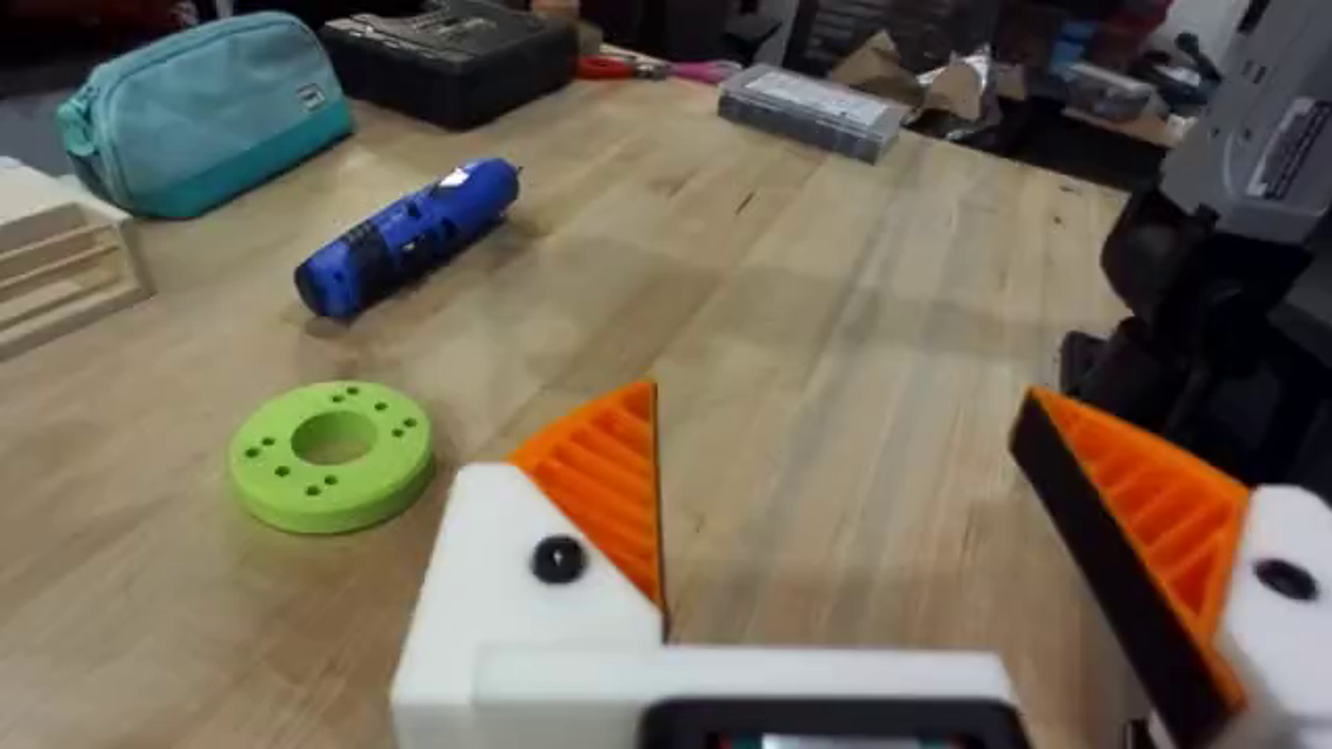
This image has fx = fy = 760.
> Wider than 7 centimetres? I mean the blue screwdriver.
No.
> For this image, determine the depth of the blue screwdriver. A rough figure will do. Write numbers in words.
Forty-eight centimetres.
